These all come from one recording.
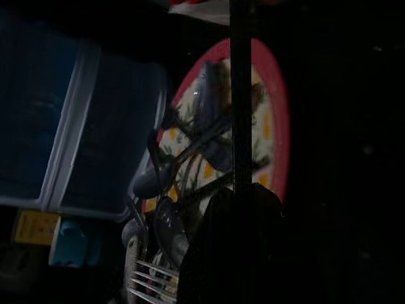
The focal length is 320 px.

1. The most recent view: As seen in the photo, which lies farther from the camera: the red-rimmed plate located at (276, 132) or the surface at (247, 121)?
red-rimmed plate located at (276, 132)
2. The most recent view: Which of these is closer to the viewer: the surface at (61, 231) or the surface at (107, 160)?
surface at (107, 160)
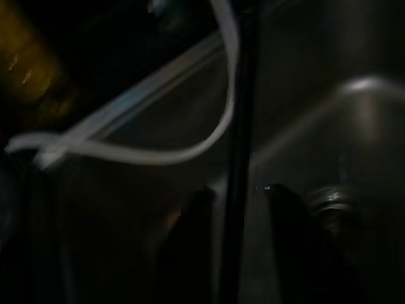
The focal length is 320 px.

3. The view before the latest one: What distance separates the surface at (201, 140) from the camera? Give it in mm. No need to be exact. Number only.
258
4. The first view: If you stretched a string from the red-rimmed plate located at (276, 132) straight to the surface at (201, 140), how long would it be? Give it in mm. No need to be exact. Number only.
100
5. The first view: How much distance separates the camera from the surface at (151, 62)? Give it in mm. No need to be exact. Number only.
430
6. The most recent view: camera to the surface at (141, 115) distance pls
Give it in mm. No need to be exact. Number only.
413
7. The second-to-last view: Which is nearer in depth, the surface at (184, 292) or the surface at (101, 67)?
surface at (184, 292)
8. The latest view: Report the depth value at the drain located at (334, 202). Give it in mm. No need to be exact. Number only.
445
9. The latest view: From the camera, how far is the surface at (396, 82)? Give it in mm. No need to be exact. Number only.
494
